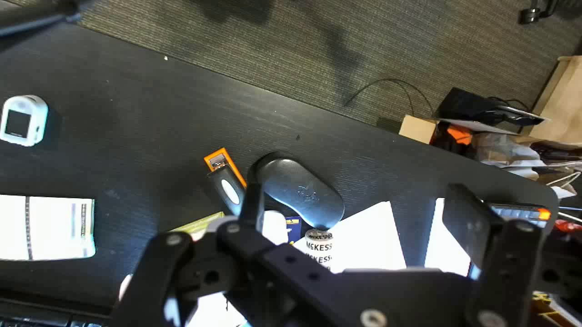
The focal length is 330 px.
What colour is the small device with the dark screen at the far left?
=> The small device is white with a dark screen.
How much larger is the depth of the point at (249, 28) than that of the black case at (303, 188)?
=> ~57.3 centimeters
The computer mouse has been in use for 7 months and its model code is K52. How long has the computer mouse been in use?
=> 7 months
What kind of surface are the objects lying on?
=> A dark tabletop
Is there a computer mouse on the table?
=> Yes, there is.
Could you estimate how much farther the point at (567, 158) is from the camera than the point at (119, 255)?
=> ~64.0 centimeters
